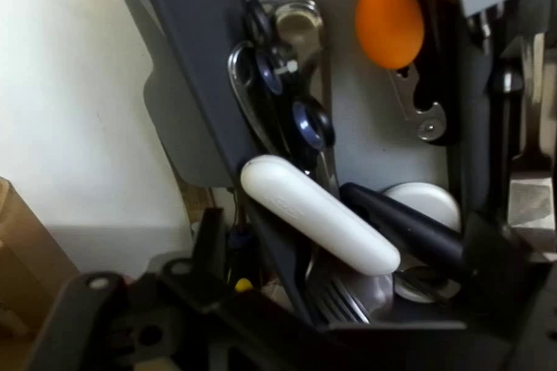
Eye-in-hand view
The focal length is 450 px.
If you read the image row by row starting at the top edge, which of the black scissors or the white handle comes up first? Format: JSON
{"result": "the black scissors"}
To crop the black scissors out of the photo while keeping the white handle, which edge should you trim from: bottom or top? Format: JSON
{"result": "top"}
